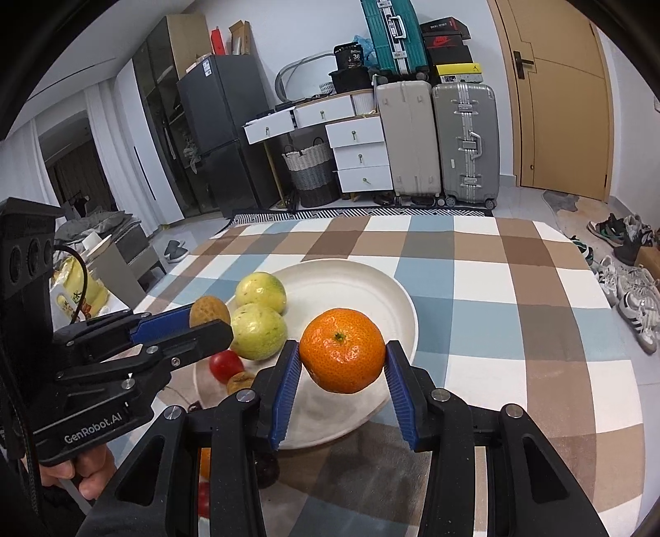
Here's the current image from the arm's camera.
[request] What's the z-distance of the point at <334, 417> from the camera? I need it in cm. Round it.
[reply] 20 cm
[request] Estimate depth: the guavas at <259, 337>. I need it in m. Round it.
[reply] 0.23 m
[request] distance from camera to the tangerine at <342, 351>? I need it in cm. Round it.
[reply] 12 cm
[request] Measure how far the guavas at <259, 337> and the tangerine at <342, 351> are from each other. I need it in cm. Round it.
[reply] 13 cm
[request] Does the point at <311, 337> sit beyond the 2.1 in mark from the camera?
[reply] yes
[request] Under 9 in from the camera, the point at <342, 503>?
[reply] yes
